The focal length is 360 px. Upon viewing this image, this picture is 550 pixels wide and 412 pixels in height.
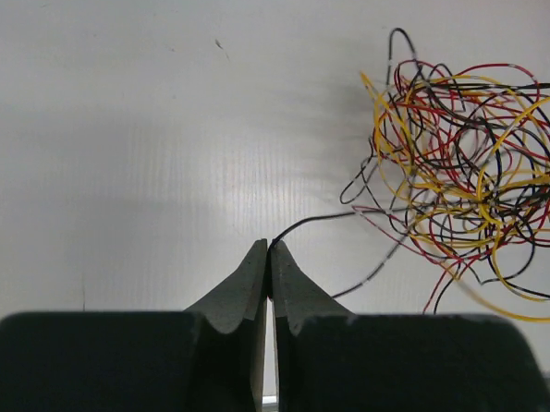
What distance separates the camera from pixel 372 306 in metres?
0.31

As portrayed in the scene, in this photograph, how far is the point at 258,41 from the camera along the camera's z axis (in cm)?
26.7

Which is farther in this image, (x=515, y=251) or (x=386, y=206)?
(x=515, y=251)

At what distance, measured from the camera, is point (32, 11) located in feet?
0.76

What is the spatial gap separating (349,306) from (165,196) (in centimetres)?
17.8

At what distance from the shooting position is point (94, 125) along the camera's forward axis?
0.802ft

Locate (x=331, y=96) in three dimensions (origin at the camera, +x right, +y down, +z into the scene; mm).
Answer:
(43, -87, 284)

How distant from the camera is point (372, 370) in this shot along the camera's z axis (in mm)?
27

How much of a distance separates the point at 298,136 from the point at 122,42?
0.467ft

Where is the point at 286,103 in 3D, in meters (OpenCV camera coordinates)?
(0.007, -0.079, 0.276)

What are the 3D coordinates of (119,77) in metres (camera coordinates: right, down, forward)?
(-0.111, -0.091, 0.246)

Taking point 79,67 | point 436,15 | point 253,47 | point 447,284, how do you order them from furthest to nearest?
1. point 447,284
2. point 436,15
3. point 253,47
4. point 79,67

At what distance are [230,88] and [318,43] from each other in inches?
3.11

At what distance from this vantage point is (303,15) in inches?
10.75

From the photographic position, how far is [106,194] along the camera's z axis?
9.82 inches

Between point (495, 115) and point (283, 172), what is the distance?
200 millimetres

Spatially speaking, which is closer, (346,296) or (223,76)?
(223,76)

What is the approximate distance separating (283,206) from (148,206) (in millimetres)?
102

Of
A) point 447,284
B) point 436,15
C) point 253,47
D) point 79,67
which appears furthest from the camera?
point 447,284

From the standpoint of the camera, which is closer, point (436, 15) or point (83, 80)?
point (83, 80)

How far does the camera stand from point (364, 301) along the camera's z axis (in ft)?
1.01

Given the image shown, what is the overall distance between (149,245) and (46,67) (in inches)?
5.51

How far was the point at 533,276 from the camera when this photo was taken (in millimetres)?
350
